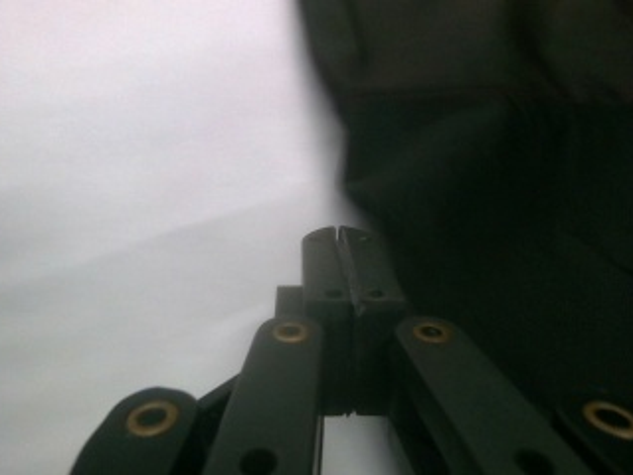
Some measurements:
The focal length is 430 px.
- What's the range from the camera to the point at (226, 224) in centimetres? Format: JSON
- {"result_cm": 14.0}
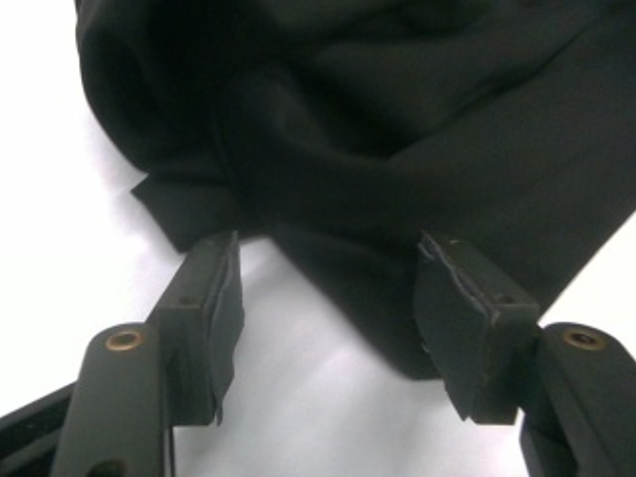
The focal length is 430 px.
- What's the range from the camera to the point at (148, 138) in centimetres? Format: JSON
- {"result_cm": 10.3}
